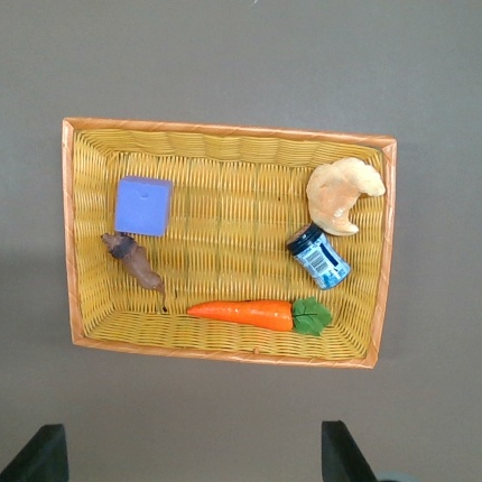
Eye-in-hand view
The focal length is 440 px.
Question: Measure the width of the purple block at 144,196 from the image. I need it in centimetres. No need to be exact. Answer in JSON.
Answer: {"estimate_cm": 6}

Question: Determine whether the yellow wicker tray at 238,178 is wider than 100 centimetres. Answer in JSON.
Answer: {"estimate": false}

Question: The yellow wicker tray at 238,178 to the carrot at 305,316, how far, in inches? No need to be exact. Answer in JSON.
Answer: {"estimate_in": 8}

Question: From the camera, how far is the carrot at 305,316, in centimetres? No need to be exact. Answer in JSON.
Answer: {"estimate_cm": 57}

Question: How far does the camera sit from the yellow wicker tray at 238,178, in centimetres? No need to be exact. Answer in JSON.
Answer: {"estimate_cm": 56}

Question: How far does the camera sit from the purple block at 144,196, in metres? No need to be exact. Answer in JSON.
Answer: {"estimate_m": 0.52}

